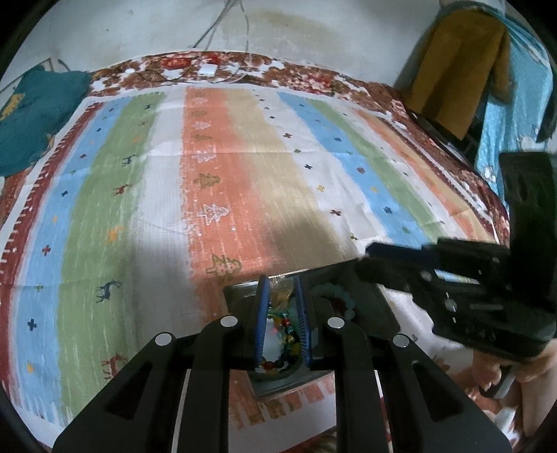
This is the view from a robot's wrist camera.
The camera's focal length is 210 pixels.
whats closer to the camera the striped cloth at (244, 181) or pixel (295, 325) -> pixel (295, 325)
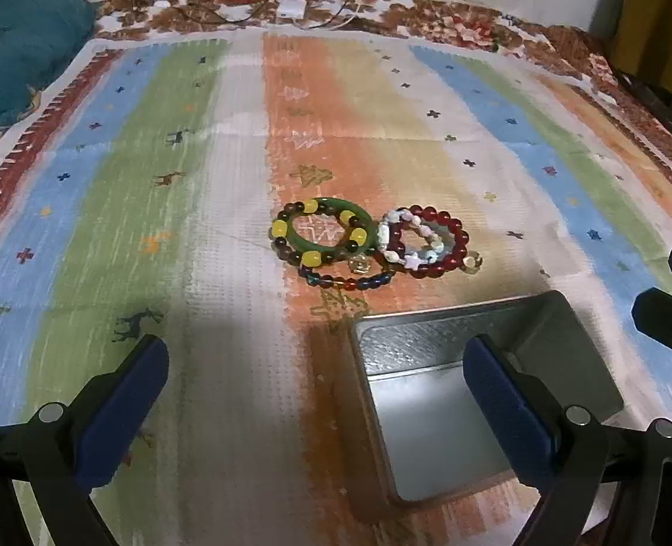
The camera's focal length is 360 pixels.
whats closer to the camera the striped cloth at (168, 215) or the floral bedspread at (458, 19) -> the striped cloth
